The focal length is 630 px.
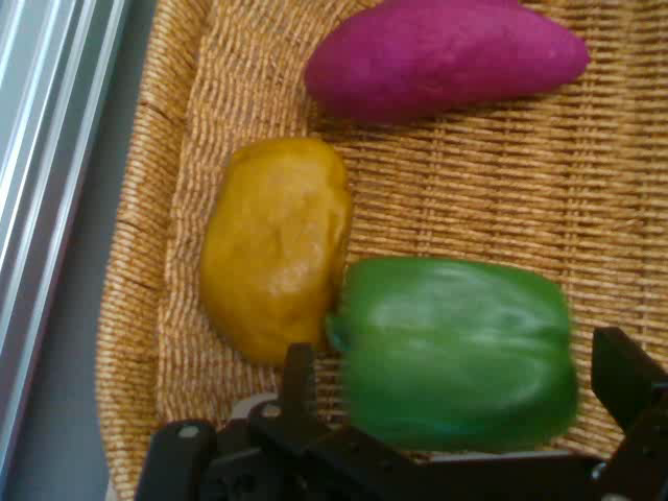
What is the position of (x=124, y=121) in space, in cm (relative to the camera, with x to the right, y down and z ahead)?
(-11.0, -6.7, 33.2)

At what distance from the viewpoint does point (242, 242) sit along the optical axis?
0.237 m

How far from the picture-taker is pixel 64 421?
1.026ft

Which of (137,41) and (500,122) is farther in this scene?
(137,41)

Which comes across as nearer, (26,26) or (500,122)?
(500,122)

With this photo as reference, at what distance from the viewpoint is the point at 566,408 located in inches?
6.99

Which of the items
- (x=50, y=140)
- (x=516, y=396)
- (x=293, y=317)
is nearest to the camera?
(x=516, y=396)

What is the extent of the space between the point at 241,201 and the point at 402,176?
0.245 feet

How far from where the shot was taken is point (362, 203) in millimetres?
277

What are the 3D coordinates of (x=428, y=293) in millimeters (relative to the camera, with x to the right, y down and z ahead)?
(28, 13, 186)

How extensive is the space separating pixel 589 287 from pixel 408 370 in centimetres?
10.7

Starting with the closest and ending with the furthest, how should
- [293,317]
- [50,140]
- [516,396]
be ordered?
[516,396]
[293,317]
[50,140]

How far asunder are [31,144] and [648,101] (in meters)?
0.289

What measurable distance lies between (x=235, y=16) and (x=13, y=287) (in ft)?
0.561

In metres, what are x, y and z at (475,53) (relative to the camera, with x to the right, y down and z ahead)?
(0.054, -0.075, 0.242)

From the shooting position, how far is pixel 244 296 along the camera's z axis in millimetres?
234

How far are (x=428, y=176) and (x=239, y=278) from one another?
95 millimetres

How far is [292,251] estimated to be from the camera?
0.765ft

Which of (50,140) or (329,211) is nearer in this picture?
(329,211)

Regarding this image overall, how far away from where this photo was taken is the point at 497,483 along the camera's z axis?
0.103 m

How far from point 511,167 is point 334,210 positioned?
8.1cm

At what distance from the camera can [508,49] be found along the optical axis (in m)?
0.243

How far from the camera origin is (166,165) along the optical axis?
0.832 feet
